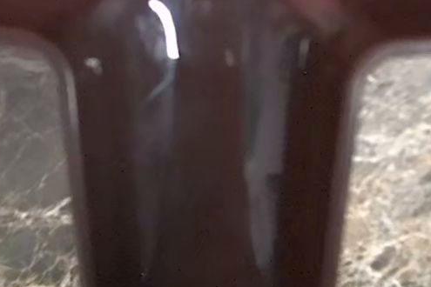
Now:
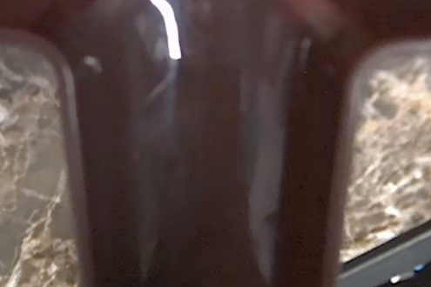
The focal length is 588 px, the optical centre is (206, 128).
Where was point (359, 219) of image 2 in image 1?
out of view
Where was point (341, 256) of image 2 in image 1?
out of view
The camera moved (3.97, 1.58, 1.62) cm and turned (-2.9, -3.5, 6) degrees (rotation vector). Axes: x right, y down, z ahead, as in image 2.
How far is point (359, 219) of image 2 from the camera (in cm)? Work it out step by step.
Same point in image 1: out of view, so can't triangulate
Depth by eye ≈ 13.9 cm
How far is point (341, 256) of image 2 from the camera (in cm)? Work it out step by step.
Same point in image 1: out of view, so can't triangulate
Depth by eye ≈ 14.6 cm
